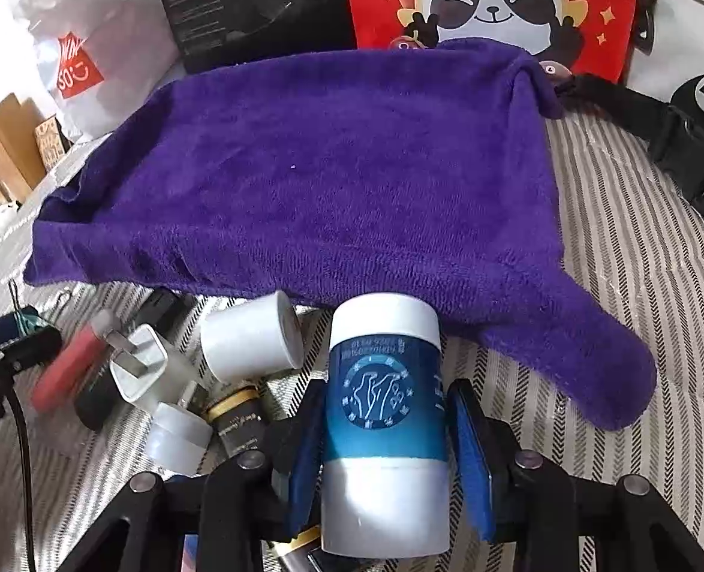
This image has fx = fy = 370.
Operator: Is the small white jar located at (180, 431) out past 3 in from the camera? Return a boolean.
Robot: True
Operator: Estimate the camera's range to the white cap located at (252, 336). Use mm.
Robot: Around 120 mm.
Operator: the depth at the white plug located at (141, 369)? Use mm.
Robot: Its depth is about 118 mm.
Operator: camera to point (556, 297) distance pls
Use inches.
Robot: Its depth is about 3.8 in.
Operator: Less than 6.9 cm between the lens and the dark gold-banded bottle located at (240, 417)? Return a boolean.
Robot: False
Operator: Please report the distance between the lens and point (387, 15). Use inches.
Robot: It's 9.2 in away.
